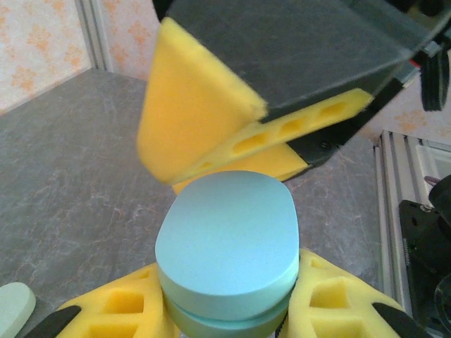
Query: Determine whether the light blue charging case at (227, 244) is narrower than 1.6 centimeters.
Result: No
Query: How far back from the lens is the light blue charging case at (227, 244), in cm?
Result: 7.3 centimeters
